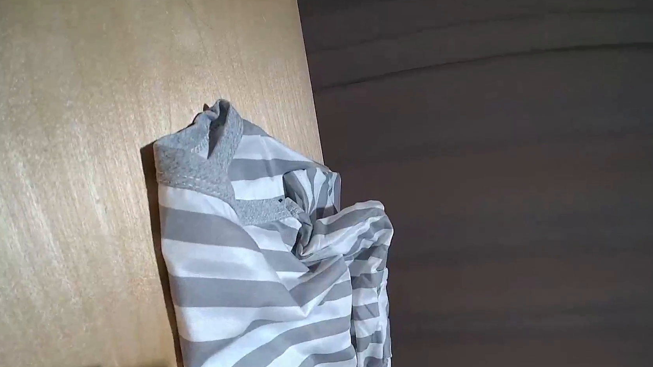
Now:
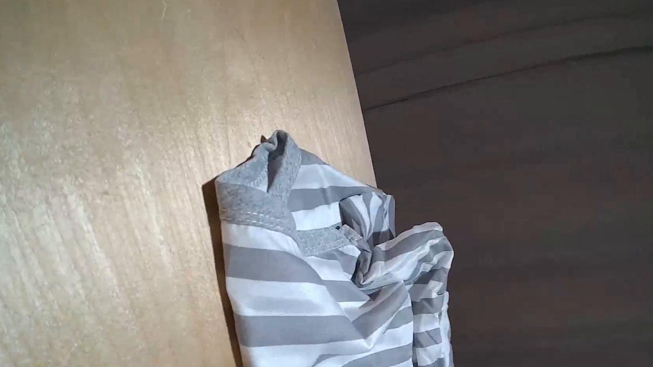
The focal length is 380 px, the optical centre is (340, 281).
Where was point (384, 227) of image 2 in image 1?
[328, 204]
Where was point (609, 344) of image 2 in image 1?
[544, 327]
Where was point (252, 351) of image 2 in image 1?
[186, 311]
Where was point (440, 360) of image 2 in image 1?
[377, 333]
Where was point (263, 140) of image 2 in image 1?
[205, 108]
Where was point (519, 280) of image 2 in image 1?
[462, 263]
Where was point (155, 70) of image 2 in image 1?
[100, 34]
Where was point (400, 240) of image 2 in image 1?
[342, 215]
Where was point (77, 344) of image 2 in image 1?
[13, 293]
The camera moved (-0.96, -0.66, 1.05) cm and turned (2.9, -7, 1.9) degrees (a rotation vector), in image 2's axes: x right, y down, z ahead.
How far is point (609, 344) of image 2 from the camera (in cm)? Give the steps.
Match in image 1: (544, 327)
Lens distortion: too large to triangulate
Estimated depth ≈ 82.8 cm
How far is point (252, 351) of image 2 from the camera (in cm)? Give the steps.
Match in image 1: (186, 311)
Lens distortion: small
Corrected for the turn = (186, 311) rotated by (-2.9, 7, -1.9) degrees = (238, 333)
Shift in y = 333 − 351 = -18 px
Pixels from centre = 333 − 281 = 52 px
Depth = (focal length × move down − pixels from centre × move ahead) / shift = (380 × (-0.66) − 52 × 1.05) / (-18) = (-250.8 − 54.6) / (-18) = -305.4 / (-18) = 17.0 cm
